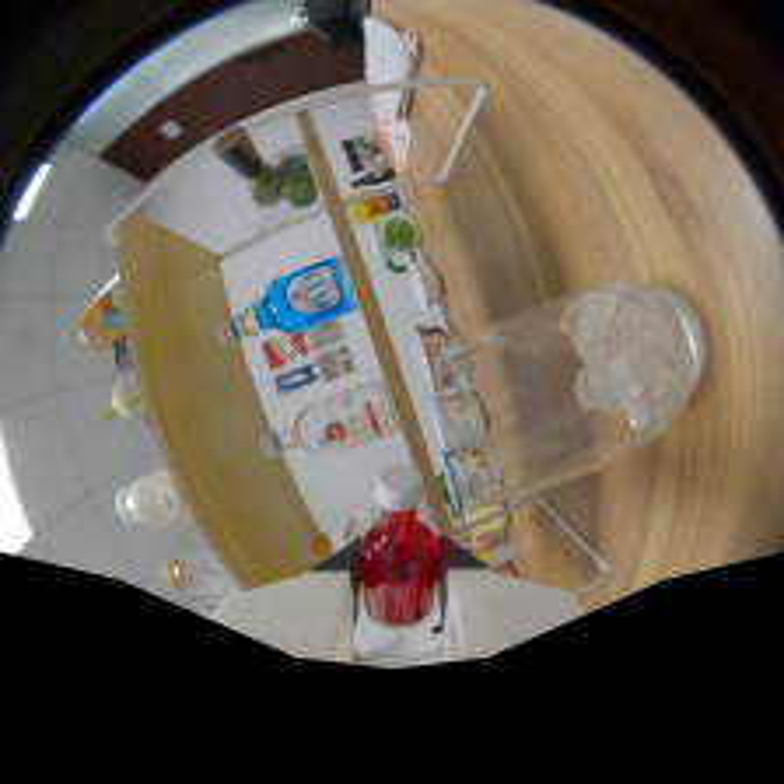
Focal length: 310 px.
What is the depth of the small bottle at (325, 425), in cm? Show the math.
True size ~ 3.1 cm
Edge pixels: (318, 403), (334, 450)
Size in the image = sqrt((334 - 318)**2 + (450 - 403)**2) = 50 px
Depth = focal length * true size / size in the image = 310 * 3.1 / 50 = 19.2 cm
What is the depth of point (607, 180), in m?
0.104
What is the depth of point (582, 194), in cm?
13.3
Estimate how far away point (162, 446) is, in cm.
16.8
